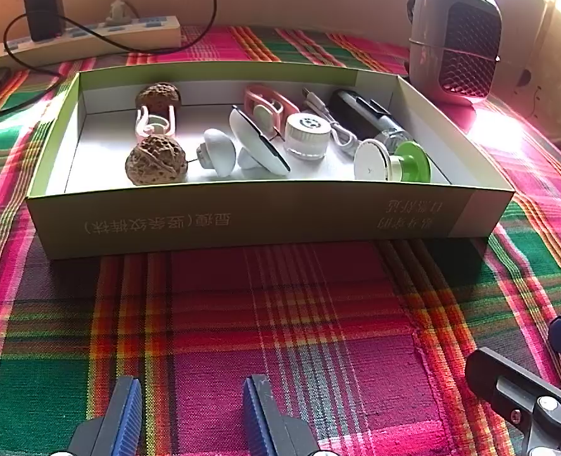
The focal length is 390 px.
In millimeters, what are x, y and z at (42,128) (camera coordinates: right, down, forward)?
(-160, -76, 230)

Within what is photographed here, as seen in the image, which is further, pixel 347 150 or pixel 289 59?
pixel 289 59

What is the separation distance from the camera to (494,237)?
0.216m

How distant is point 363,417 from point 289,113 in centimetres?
18.8

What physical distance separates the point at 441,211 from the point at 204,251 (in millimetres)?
118

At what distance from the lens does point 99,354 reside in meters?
0.121

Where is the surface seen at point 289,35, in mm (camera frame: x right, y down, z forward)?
(24, -262, 489)

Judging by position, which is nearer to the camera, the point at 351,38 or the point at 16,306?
the point at 16,306

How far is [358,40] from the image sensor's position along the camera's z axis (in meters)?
0.531

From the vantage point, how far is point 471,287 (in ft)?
0.589

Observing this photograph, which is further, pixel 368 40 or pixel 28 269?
pixel 368 40

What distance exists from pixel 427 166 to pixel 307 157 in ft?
0.232

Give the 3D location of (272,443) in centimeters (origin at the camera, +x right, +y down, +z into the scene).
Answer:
(0.0, 4.8, 7.9)

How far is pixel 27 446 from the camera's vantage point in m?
0.091

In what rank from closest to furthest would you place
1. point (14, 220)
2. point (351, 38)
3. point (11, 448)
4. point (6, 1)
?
point (11, 448)
point (14, 220)
point (6, 1)
point (351, 38)

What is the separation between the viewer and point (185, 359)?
0.127 m

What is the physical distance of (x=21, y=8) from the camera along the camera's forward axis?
389 millimetres

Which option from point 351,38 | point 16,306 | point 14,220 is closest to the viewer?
point 16,306

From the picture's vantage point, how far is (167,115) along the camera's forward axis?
23.2 centimetres

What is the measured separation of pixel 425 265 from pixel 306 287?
6.7cm

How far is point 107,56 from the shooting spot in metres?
0.365

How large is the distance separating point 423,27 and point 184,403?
0.373m

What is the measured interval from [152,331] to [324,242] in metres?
0.088
